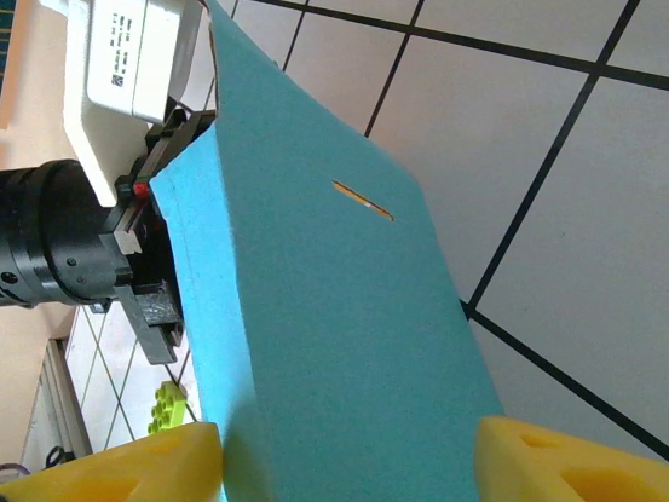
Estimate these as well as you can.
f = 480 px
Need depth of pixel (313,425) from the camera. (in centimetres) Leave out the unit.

8.8

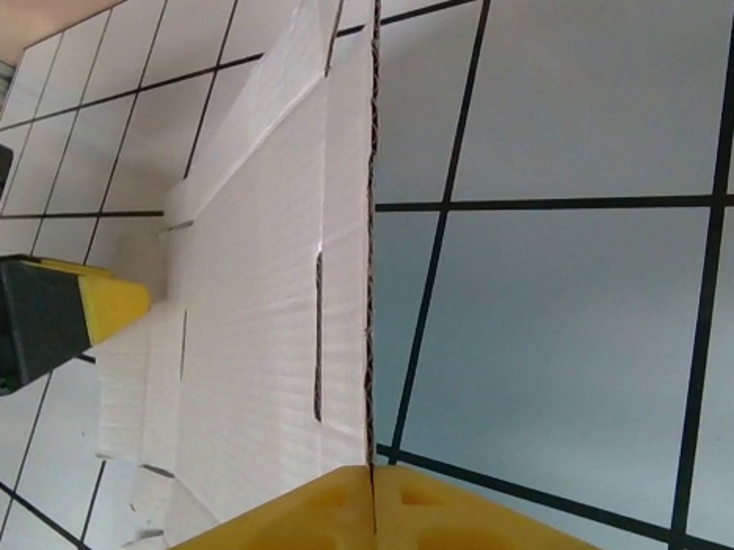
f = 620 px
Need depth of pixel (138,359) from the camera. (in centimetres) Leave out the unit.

35.6

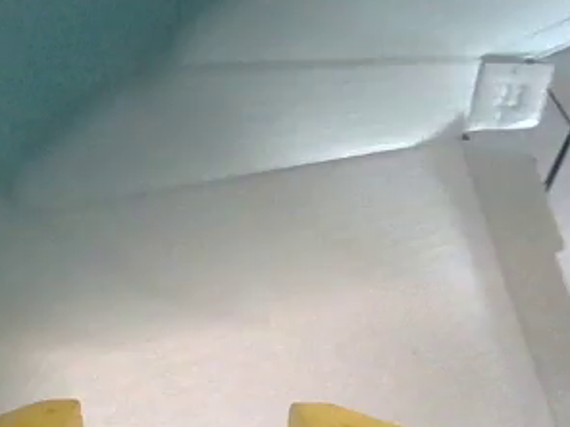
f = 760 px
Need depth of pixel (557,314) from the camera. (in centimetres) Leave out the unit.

31.5

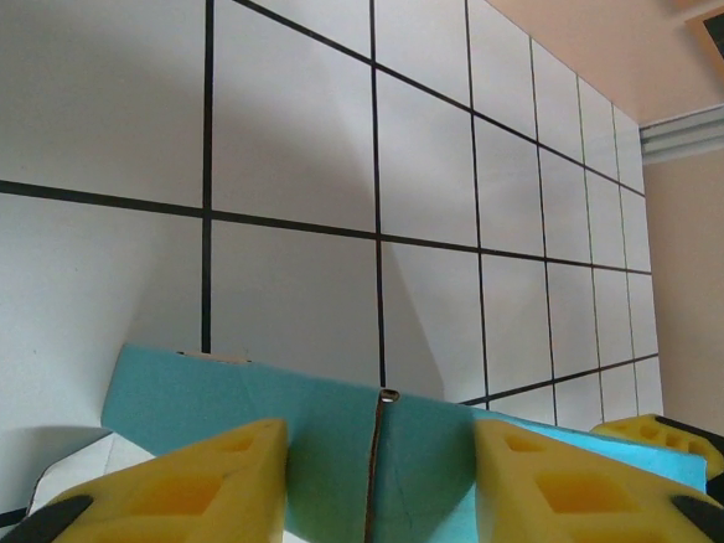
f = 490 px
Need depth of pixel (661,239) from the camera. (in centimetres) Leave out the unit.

63.9

